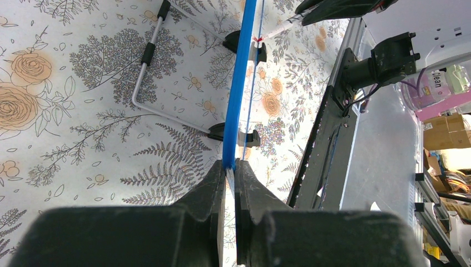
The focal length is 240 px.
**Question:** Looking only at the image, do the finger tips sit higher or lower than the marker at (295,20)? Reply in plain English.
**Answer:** In the image, the finger tips appear lower than the marker at (295,20).

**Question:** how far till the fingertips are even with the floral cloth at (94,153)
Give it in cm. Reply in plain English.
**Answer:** About 5.2 centimetres along the axis.

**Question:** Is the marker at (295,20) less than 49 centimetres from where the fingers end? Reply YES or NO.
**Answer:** YES

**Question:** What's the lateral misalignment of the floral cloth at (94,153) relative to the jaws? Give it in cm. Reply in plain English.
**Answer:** 13.5 centimetres to the left to line up with the floral cloth at (94,153).

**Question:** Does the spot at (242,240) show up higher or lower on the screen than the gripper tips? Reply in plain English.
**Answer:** The spot at (242,240) is lower in the image.

